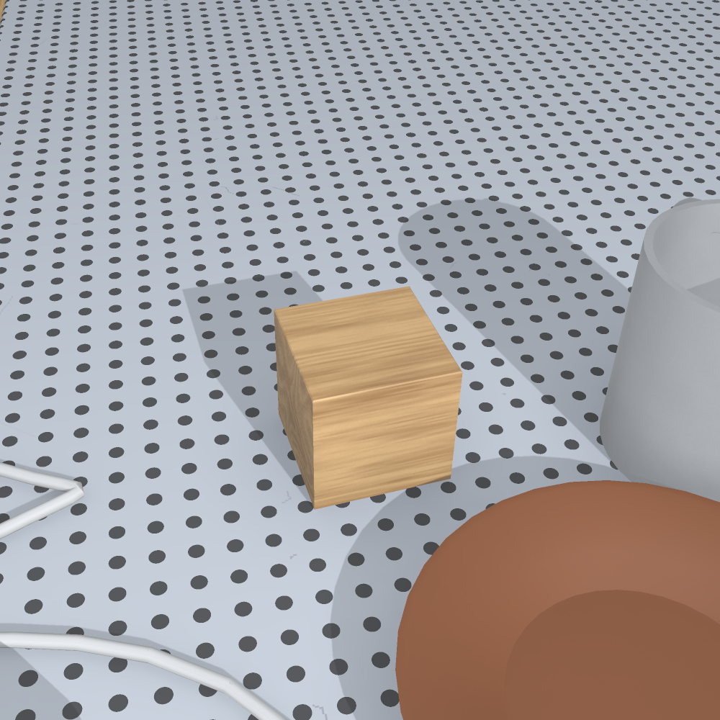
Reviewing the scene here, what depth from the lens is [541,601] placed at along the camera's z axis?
1.026 ft

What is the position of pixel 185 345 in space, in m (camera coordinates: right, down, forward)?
(-0.076, -0.006, 0.419)

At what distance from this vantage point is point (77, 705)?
0.29m

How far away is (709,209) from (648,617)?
0.15m

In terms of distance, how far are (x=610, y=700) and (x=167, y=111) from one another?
1.453 feet

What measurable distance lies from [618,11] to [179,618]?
0.61 metres

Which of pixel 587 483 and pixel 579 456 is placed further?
pixel 579 456

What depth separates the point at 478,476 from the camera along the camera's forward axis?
36.3 centimetres

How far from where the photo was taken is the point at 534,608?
0.31 meters

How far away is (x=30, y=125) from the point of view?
1.895ft

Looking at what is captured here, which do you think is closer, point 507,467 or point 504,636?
point 504,636

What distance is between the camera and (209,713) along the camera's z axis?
28.6cm

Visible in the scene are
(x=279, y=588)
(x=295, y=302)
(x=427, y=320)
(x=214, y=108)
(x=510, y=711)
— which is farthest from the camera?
(x=214, y=108)

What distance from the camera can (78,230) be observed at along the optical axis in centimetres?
48.9

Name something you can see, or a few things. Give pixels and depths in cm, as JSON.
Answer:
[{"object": "mug", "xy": [670, 358], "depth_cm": 32.2}]

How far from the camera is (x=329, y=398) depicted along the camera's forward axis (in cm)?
31.6

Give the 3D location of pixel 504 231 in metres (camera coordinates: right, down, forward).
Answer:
(0.074, -0.066, 0.496)

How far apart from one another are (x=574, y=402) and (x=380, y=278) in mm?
117
